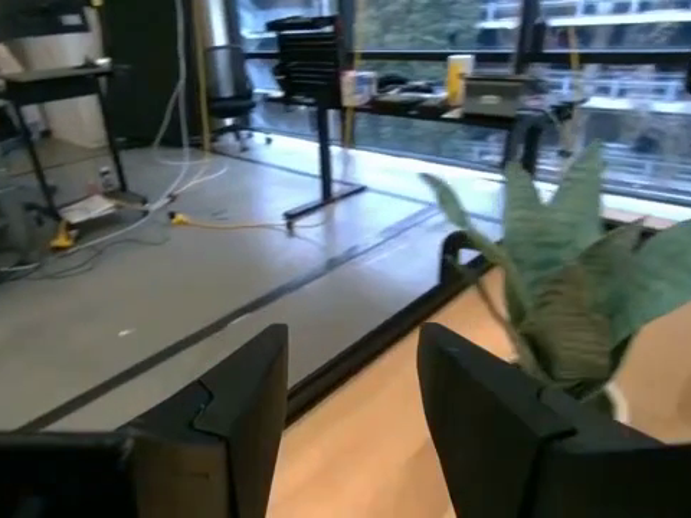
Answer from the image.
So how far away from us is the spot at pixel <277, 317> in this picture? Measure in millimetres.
Somewhere near 2177 mm.
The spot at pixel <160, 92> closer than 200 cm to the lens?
nope
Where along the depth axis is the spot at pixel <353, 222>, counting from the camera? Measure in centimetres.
313.7 cm or so.
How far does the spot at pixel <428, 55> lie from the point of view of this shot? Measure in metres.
3.335 m.
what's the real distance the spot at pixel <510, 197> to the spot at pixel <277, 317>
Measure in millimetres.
That's roughly 1904 mm.
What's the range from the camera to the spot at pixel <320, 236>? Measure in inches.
It's roughly 116.6 in from the lens.
